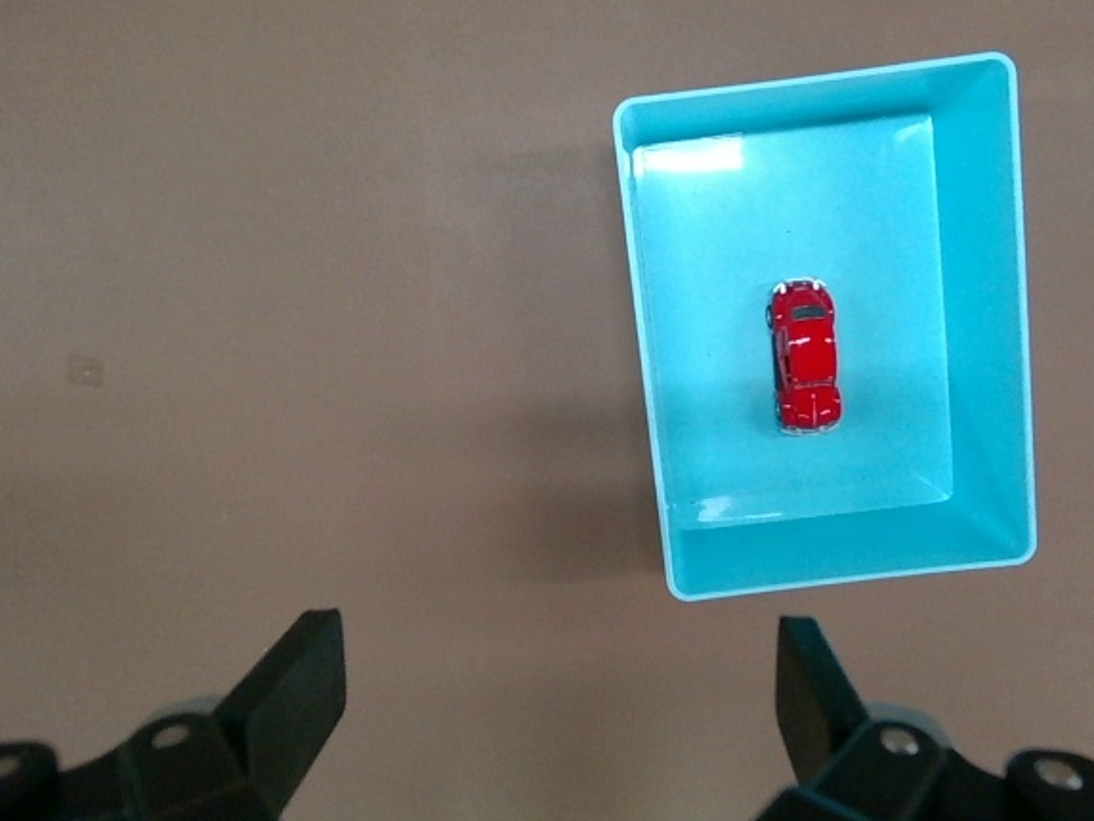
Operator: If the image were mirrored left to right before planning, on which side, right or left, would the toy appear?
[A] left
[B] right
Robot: A
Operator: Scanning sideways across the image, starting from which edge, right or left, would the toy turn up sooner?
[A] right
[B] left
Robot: A
